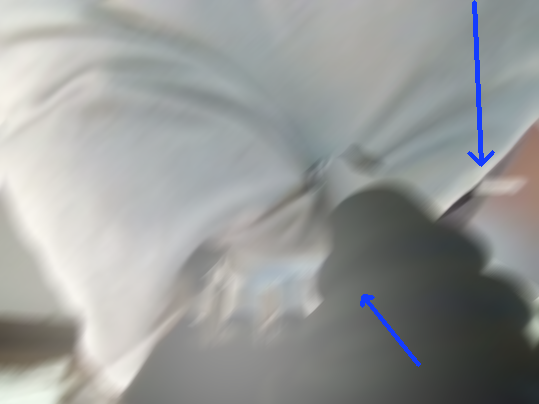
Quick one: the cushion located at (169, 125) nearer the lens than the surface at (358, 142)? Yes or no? yes
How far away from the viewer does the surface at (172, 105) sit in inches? 3.4
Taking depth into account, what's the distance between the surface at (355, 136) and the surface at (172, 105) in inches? 3.0
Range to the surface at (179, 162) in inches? 3.2
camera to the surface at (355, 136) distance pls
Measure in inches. 4.4
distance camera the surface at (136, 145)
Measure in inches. 3.1
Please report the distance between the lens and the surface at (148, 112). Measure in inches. 3.3
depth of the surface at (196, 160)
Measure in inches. 3.3
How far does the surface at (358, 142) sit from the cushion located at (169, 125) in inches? 3.0
